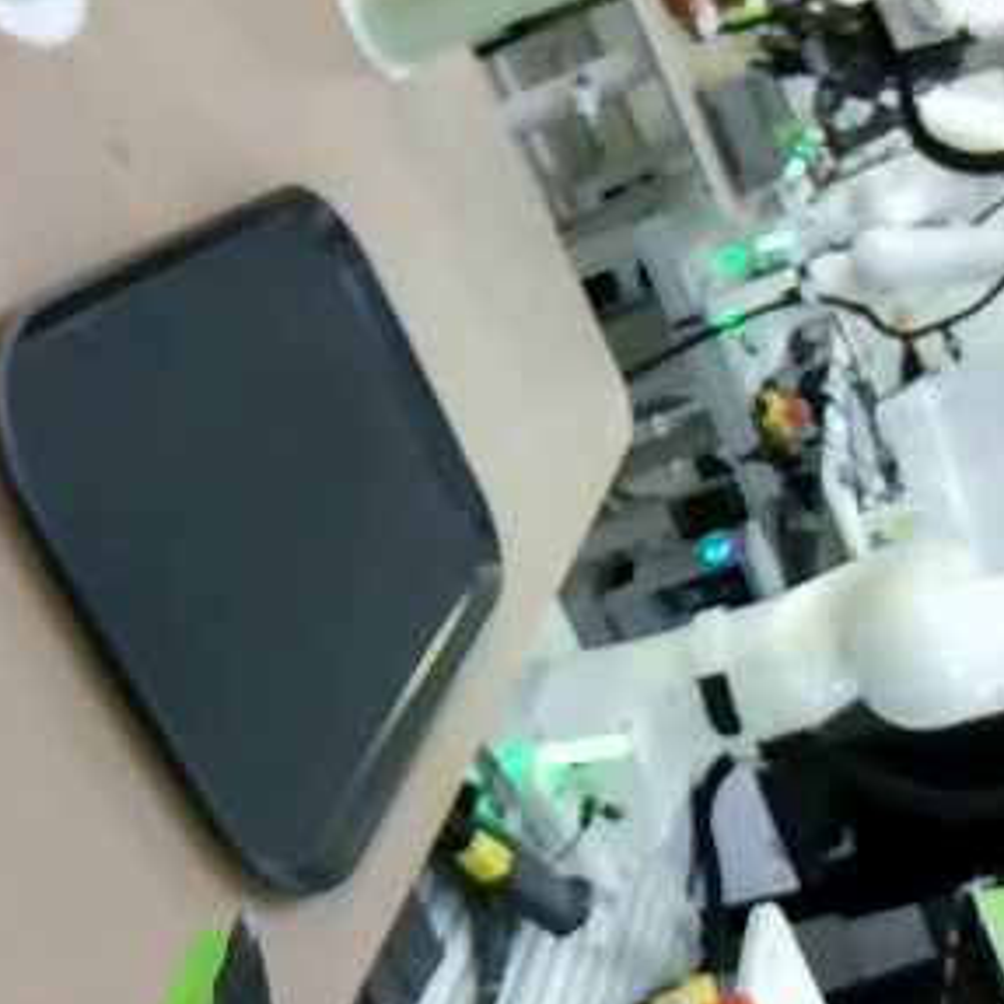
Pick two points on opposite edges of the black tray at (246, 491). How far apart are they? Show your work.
True span ≈ 26.3 cm
Opposite edges: (129, 262), (398, 785)
Span in pixels = sqrt((398 - 129)^2 + (785 - 262)^2) = 588 px
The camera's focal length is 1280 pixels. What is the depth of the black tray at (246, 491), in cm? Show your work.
Distance from the camera = focal length * true span / span in pixels = 1280 * 26.3 / 588 = 57.3 cm
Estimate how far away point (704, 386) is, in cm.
233.4
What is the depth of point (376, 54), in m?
0.865
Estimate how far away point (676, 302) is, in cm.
237.1
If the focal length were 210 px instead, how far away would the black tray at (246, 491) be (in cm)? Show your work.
Distance from the camera = focal length * true span / span in pixels = 210 * 26.3 / 588 = 9.4 cm
